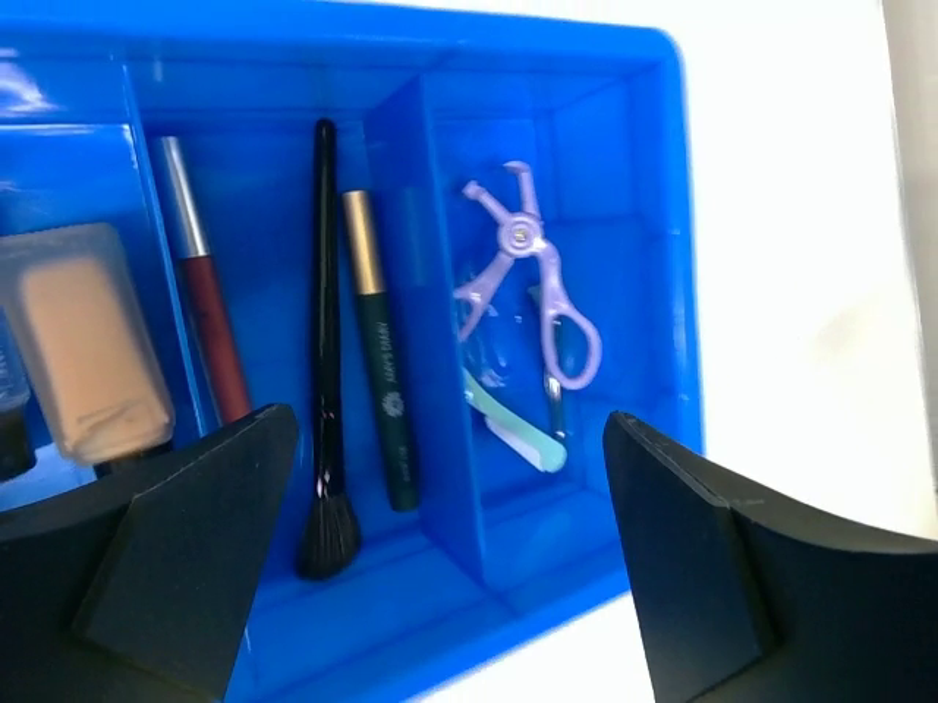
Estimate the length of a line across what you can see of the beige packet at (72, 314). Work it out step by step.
Real span ≈ 6.9 cm
Opposite edges: (46, 230), (118, 459)
Apparent span = √((118 - 46)² + (459 - 230)²) = 240 px
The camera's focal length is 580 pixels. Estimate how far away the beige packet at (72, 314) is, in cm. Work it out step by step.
Distance from the camera = focal length · real span / apparent span = 580 · 6.9 / 240 = 16.7 cm
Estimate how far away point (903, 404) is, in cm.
45.9
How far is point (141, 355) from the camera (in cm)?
17.4
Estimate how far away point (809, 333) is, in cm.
38.7
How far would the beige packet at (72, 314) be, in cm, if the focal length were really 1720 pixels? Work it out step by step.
Distance from the camera = focal length · real span / apparent span = 1720 · 6.9 / 240 = 49.5 cm
